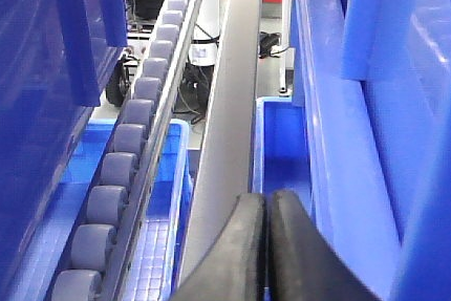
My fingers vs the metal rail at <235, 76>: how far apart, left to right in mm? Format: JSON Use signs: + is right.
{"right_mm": -26}
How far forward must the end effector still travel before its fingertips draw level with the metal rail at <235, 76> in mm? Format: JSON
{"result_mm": 379}
